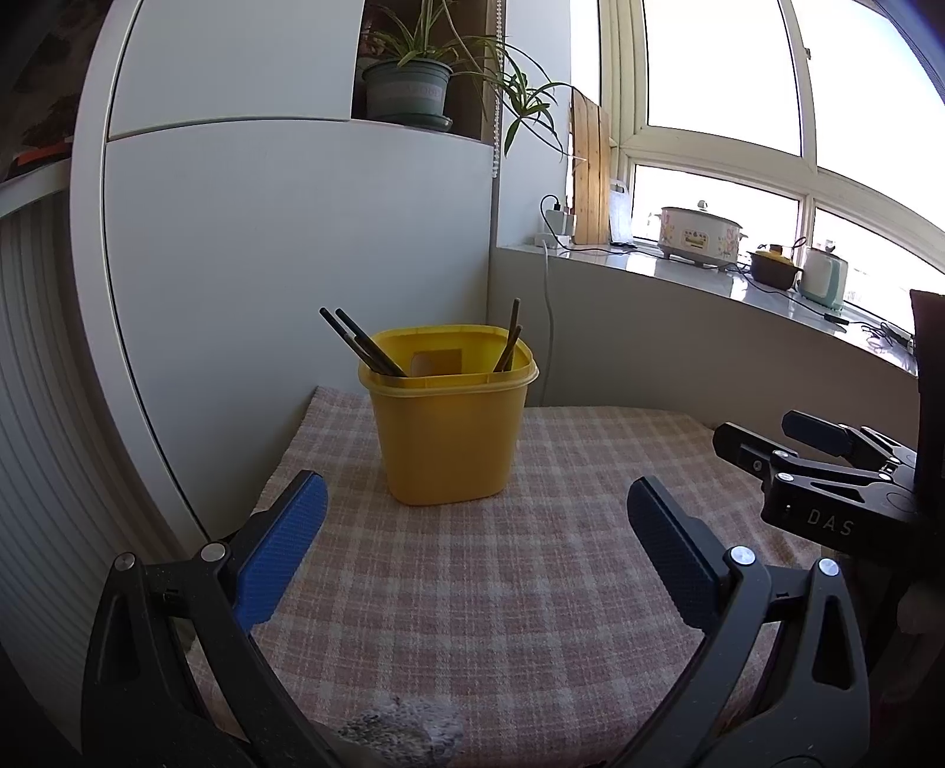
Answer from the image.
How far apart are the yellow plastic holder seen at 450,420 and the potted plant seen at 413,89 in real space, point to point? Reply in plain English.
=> About 49.6 cm apart.
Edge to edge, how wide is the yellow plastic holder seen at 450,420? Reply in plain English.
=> About 12.0 cm.
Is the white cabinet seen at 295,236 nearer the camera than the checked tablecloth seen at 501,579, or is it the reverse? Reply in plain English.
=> Closer: the checked tablecloth
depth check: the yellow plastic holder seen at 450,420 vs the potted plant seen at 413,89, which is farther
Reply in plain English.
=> My answer is the potted plant.
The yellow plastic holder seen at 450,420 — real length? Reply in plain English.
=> It's 17.2 cm long.
